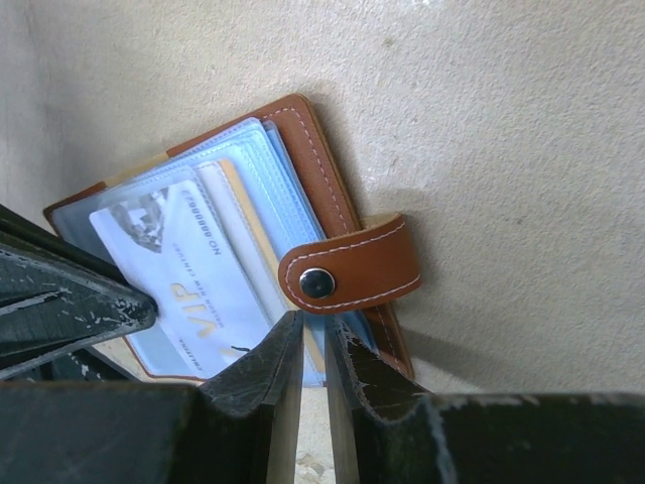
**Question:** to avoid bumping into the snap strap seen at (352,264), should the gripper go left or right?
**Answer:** left

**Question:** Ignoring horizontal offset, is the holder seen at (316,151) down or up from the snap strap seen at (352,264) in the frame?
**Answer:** up

